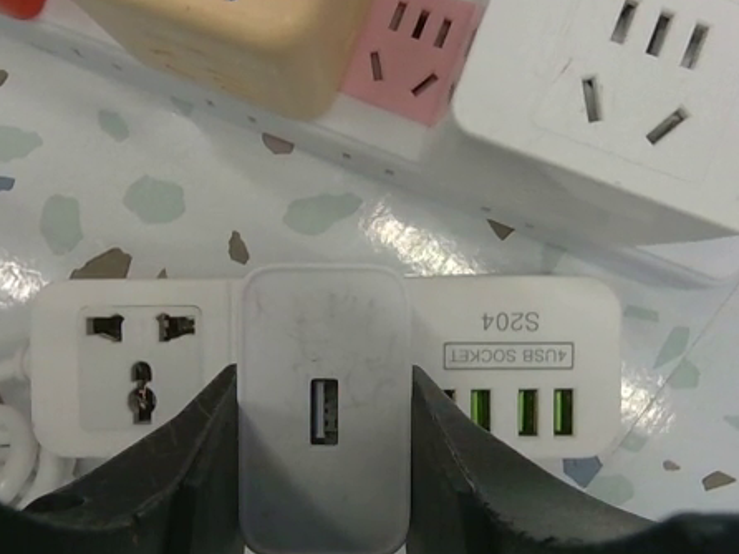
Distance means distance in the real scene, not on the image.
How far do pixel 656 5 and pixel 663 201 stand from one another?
1.30 inches

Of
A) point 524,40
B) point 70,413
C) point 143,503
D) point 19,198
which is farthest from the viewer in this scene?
point 19,198

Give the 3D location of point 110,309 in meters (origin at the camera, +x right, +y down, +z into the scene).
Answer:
(-0.070, 0.009, 0.171)

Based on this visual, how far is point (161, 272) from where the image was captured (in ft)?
0.659

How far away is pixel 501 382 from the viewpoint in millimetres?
170

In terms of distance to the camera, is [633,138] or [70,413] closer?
[633,138]

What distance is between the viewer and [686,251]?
173mm

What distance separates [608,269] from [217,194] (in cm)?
12.2

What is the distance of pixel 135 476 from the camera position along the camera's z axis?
8.2 centimetres

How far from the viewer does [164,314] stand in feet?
0.563

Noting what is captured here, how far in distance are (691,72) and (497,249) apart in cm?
9.4

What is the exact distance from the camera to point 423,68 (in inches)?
6.79

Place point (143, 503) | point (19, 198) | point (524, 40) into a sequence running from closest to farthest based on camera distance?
point (143, 503), point (524, 40), point (19, 198)

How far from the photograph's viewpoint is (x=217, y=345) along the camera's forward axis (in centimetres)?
17.1

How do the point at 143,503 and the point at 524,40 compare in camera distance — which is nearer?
the point at 143,503

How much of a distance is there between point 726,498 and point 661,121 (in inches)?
5.67

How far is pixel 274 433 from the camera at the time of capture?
0.115 m

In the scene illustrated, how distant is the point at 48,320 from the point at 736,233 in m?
0.161

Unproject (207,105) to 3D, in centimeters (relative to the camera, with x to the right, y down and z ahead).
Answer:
(-4.7, -4.9, 18.7)

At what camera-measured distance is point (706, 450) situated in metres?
0.204

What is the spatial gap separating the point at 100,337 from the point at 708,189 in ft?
0.477

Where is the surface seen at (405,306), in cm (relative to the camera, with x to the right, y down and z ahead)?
(0.6, 0.5, 11.7)

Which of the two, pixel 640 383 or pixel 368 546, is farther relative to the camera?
pixel 640 383
